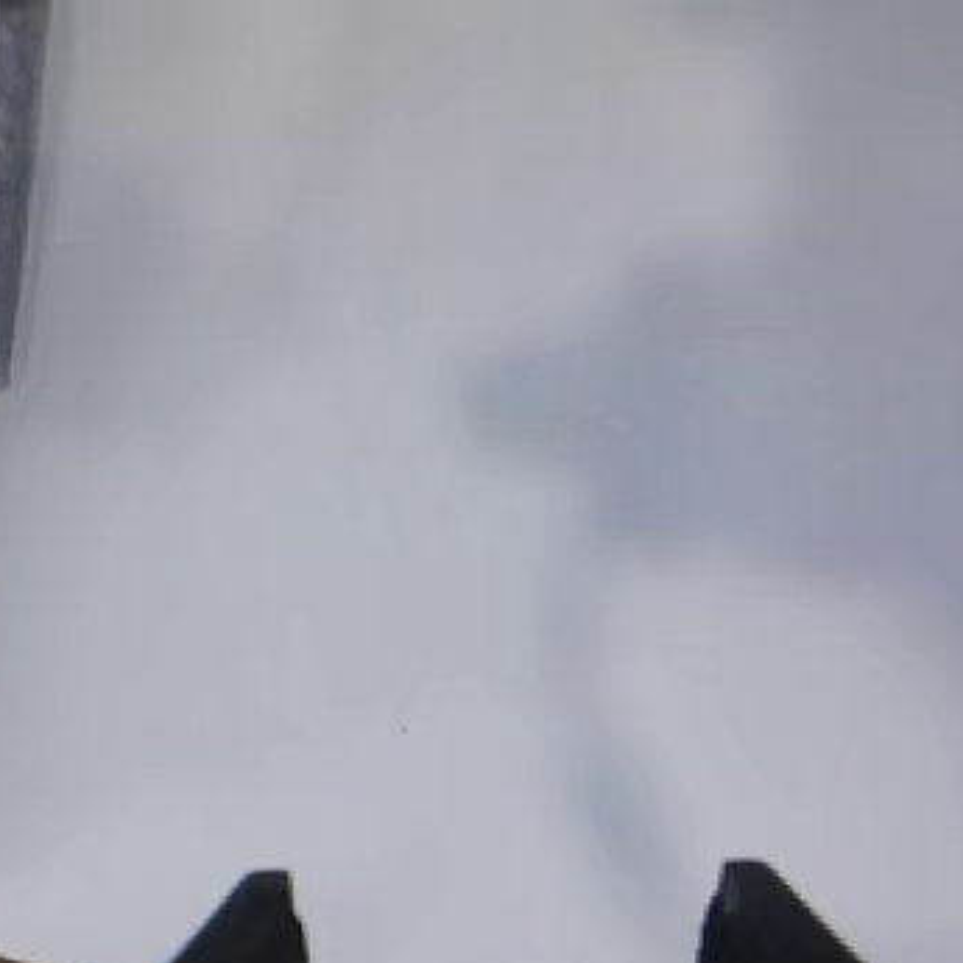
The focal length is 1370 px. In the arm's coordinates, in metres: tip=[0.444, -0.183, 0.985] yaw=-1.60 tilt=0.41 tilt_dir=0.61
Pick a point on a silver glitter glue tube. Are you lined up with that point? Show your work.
Silver glitter glue tube: pixel (12, 54)
Where the gripper would land: (695, 642)
Error right in the picture ≈ -0.174 m
Error up in the picture ≈ 0.143 m
Picture right, in the arm's axes = (cos(yaw), sin(yaw)) = (cos(-1.60), sin(-1.60)) = (-0.029, -1.000)
Picture up, in the arm's axes = (-sin(yaw), cos(yaw)) = (1.000, -0.029)
Move = error right × picture right + error up × picture up = -0.174 × (-0.029, -1.000) + 0.143 × (1.000, -0.029) = (0.148, 0.170) m
New position = tip + move = (0.444, -0.183) + (0.148, 0.170) = (0.592, -0.013) m
Length of the move = √(0.148² + 0.170²) = 0.225 m
Lined up (within 0.02 m)? 0.225 ≥ 0.02, so no
